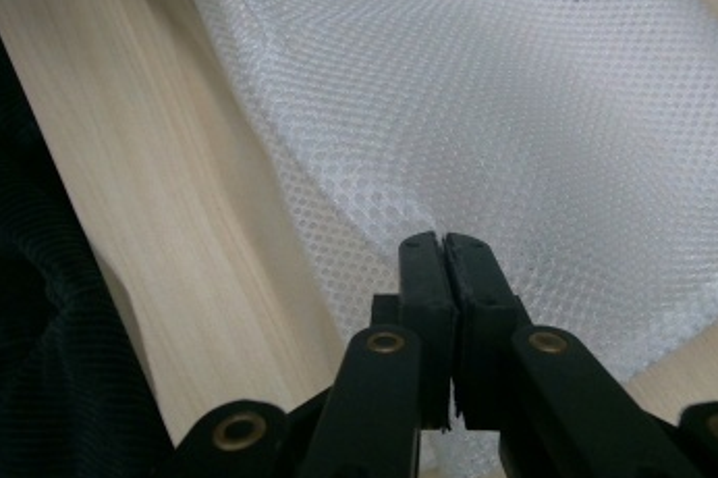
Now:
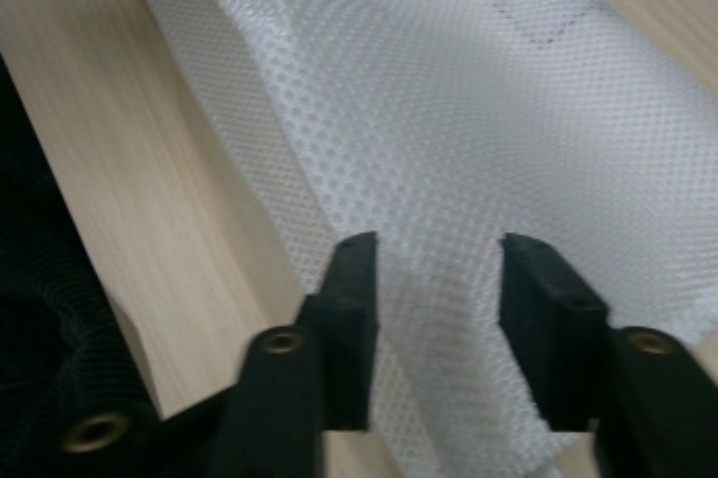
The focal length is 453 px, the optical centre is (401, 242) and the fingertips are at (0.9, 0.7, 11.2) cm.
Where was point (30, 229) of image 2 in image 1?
[11, 180]
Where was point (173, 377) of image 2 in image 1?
[165, 343]
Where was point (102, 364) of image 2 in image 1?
[88, 328]
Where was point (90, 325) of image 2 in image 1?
[75, 285]
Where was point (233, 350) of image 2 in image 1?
[228, 316]
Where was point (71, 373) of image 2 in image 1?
[55, 335]
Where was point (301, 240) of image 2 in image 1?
[308, 202]
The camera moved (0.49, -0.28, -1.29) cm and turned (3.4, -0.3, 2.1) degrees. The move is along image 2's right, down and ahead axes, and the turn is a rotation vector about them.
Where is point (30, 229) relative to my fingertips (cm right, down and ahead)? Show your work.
Same point in image 1: (11, 180)
Lens distortion: small
Corrected for the turn = (11, 180) rotated by (-3.4, 0.3, -2.1) degrees = (16, 222)
Shift in x = 16 - 30 = -14 px
Pixels from centre = 16 - 401 = -385 px
Depth = (focal length × move right - pixels from centre × move ahead) / shift = (453 × 0.49 - (-385) × (-1.29)) / (-14) = (221.97 - 496.65) / (-14) = -274.68 / (-14) = 19.6 cm
Right of the camera ≈ -16.3 cm
Down from the camera ≈ -0.6 cm
Offset = (right, down, depth) - fingertips = (-16.3, -0.6, 19.6) - (0.9, 0.7, 11.2) = (-17.2, -1.3, 8.4) cm
Between the fingers? no
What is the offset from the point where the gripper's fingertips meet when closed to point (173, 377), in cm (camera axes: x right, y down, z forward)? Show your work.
Same point in image 1: (165, 343)
Lens distortion: small
Corrected for the turn = (165, 343) rotated by (-3.4, 0.3, -2.1) degrees = (169, 380)
Shift in x = 169 - 173 = -4 px, too small to triangulate
Estimated depth ≈ 17.3 cm
Right of the camera = (x - centre x) × depth / focal length = (173 - 401) × 17.3 / 453 = -8.7 cm
Down from the camera = (y - centre y) × depth / focal length = (377 - 242) × 17.3 / 453 = 5.2 cm
Offset = (right, down, depth) - fingertips = (-8.7, 5.2, 17.3) - (0.9, 0.7, 11.2) = (-9.6, 4.5, 6.1) cm
Between the fingers? no
